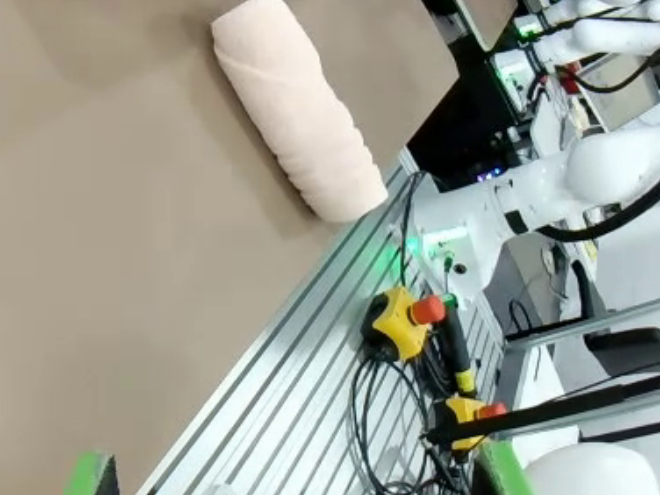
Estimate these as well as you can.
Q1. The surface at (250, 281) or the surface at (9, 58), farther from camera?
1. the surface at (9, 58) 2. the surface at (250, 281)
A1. 2

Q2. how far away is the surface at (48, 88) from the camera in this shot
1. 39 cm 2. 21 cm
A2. 1

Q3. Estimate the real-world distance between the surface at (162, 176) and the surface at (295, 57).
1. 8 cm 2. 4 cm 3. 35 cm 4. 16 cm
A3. 4

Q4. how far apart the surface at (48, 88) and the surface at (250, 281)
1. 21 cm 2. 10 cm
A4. 1

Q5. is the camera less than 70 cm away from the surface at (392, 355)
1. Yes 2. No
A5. 2

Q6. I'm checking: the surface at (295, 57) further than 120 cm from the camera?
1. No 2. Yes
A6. 1

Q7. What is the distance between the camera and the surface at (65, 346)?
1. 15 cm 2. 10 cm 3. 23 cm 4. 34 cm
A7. 4

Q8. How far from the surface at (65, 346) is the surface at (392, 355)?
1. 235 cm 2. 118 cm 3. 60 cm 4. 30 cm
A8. 3

